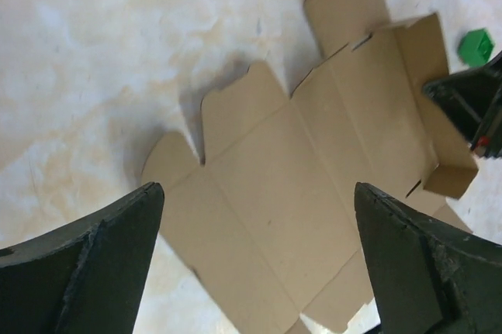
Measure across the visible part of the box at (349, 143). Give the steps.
Real size ≈ 29.6 cm
Opposite edges: (208, 292), (443, 46)
Apparent size = √((443 - 208)² + (292 - 46)²) = 340 px
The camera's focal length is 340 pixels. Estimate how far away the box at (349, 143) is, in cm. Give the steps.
Depth = focal length × real size / apparent size = 340 × 29.6 / 340 = 29.6 cm
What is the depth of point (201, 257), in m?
0.247
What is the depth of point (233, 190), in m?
0.255
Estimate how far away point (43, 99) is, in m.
0.186
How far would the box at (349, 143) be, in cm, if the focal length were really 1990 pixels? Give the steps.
Depth = focal length × real size / apparent size = 1990 × 29.6 / 340 = 173.2 cm
